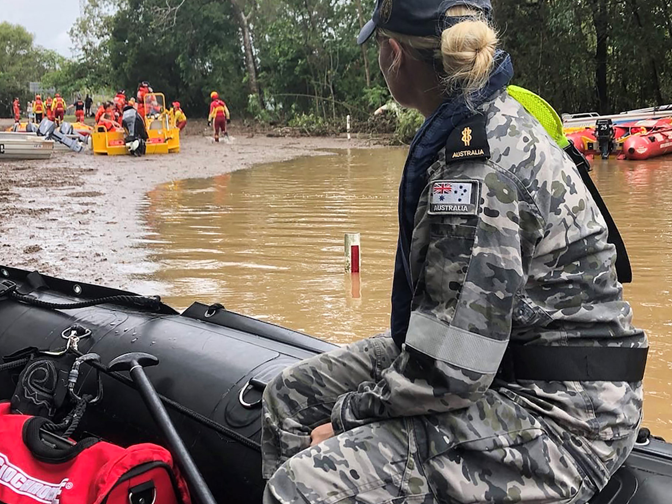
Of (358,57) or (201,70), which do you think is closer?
(358,57)

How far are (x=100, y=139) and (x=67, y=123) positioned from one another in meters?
3.25

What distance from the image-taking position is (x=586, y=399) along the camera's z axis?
5.03 feet

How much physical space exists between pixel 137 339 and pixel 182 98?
118ft

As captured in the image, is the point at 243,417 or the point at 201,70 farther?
the point at 201,70

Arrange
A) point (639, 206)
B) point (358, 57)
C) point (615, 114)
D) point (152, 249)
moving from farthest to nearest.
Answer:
point (358, 57), point (615, 114), point (639, 206), point (152, 249)

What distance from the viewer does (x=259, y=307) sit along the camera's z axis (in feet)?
19.3

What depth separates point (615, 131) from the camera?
53.9ft

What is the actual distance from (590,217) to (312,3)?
3035 centimetres

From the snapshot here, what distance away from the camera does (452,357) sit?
1462 millimetres

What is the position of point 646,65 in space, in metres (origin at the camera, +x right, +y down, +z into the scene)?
(8.81, -5.31, 23.23)

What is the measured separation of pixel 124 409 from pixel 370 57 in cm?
2648

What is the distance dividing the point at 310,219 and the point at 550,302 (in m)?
8.19

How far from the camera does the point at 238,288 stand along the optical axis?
6406mm

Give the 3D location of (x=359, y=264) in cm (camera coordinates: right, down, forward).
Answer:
(19, 11, 664)

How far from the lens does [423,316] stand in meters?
1.52

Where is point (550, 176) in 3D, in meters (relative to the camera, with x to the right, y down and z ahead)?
(0.40, -0.14, 1.52)

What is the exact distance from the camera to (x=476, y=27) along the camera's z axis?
1.56m

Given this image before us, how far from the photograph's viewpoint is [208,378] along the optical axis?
2.37 metres

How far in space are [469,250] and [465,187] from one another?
11 centimetres

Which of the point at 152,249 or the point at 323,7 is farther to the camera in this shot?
the point at 323,7

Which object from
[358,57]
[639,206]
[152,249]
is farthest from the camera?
[358,57]

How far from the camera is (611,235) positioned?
70.9 inches
